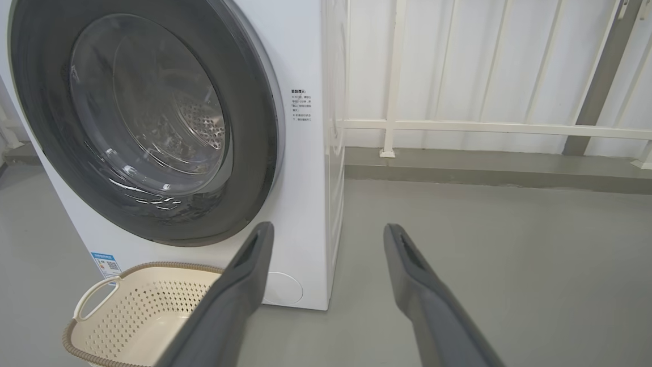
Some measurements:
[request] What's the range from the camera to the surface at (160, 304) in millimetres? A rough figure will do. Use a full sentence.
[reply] Along the camera's viewing axis, the surface at (160, 304) is 602 millimetres out.
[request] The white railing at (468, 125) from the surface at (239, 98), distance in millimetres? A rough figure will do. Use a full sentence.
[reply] The vector from the white railing at (468, 125) to the surface at (239, 98) has a length of 1047 millimetres.
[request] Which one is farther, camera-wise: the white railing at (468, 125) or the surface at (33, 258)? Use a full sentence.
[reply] Of the white railing at (468, 125) and the surface at (33, 258), the more distant from the viewpoint is the white railing at (468, 125).
